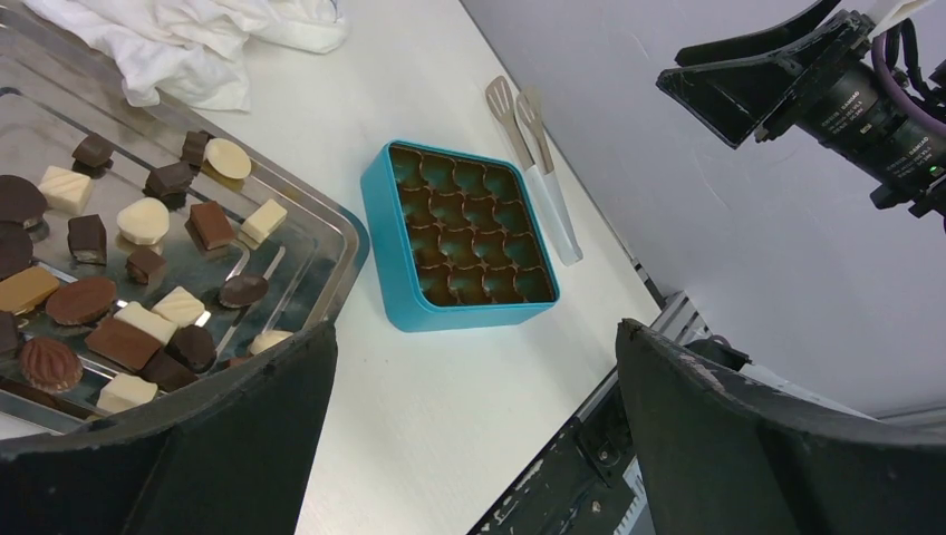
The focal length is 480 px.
Estimate the physical length of the chocolate at (x=87, y=229) from the picture. Give it in meters.
0.030 m
